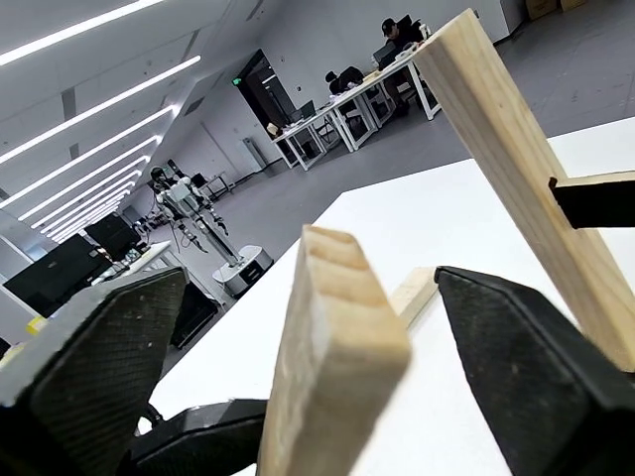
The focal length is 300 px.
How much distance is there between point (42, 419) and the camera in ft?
0.201

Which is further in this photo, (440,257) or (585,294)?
(440,257)

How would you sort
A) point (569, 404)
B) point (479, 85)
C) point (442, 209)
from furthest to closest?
point (442, 209) → point (479, 85) → point (569, 404)

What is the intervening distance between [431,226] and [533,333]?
1.358ft

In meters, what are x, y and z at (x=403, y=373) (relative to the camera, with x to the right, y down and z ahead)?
(0.028, 0.036, 0.094)

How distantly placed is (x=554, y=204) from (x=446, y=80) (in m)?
0.081

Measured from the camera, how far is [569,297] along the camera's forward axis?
16.2cm

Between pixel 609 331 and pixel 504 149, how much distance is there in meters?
0.113

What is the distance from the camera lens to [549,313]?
71mm

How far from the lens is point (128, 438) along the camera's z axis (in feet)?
0.266

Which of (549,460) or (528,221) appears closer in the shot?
(549,460)

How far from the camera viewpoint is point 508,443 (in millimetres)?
76

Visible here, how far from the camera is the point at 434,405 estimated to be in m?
0.251

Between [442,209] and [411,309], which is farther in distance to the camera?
[442,209]

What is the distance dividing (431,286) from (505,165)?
22.3 centimetres

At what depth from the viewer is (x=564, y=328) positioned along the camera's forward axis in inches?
2.72

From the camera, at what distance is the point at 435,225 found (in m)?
0.453

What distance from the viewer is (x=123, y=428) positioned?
3.13 inches

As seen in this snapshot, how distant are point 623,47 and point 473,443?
3.499 meters

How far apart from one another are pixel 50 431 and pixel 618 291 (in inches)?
9.43

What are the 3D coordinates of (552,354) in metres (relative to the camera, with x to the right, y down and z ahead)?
(0.052, 0.021, 0.066)

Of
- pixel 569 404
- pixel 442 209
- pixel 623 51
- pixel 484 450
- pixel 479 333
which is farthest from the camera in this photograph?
pixel 623 51

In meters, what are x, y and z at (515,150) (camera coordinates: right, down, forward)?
(0.097, -0.052, 0.145)
